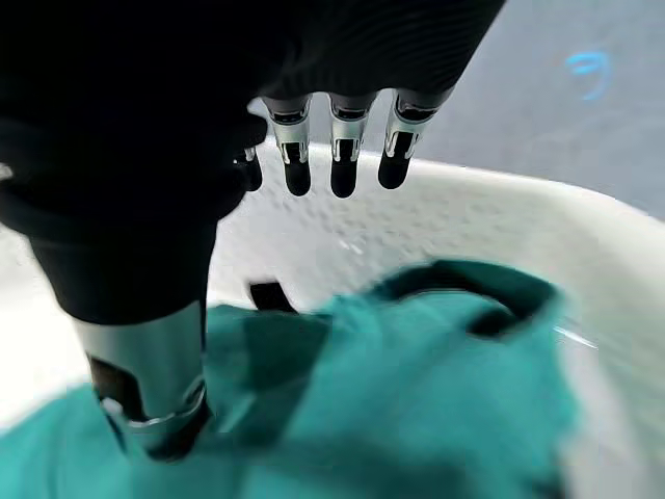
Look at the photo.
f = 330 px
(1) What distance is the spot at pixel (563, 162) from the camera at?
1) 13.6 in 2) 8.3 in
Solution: 1) 13.6 in
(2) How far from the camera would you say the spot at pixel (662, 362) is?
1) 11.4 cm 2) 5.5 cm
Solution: 1) 11.4 cm
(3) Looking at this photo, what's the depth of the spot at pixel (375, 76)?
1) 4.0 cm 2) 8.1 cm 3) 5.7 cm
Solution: 2) 8.1 cm
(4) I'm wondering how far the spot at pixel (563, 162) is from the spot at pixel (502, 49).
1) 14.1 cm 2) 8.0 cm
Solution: 1) 14.1 cm
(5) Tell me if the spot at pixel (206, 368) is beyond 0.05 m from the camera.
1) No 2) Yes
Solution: 2) Yes
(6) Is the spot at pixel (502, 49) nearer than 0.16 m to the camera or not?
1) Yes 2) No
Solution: 2) No
